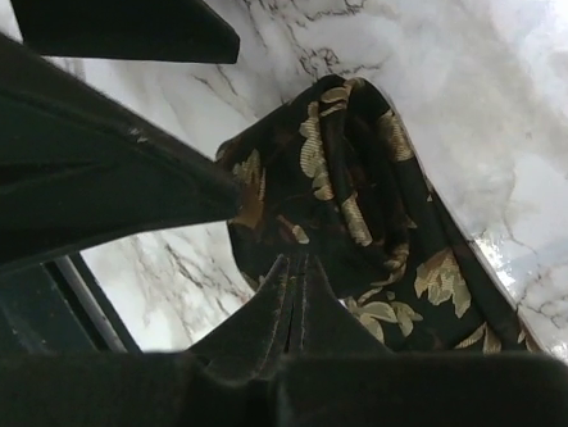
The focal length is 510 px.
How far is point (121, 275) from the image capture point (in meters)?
0.304

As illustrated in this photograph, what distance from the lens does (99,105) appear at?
0.111 metres

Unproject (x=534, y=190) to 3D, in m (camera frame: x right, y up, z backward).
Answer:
(0.092, 0.008, -0.179)

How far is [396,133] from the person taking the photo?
0.630 feet

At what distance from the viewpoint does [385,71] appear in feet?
0.640

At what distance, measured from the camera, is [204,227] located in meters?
0.263

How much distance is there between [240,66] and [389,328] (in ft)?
0.433

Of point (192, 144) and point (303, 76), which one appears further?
point (192, 144)

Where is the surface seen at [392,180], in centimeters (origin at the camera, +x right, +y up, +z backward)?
(4.3, 1.3, -19.4)

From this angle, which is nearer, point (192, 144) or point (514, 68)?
point (514, 68)

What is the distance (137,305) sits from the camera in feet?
0.998

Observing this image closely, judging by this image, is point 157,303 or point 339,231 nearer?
point 339,231

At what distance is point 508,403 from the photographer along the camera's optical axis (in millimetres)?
31

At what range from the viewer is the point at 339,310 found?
99 millimetres

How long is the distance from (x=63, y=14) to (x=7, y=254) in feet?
0.311

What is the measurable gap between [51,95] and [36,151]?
0.053 ft

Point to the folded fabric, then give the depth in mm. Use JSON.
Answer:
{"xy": [291, 190], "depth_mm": 167}

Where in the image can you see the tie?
[419,260]

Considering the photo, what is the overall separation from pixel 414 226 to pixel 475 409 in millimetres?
169
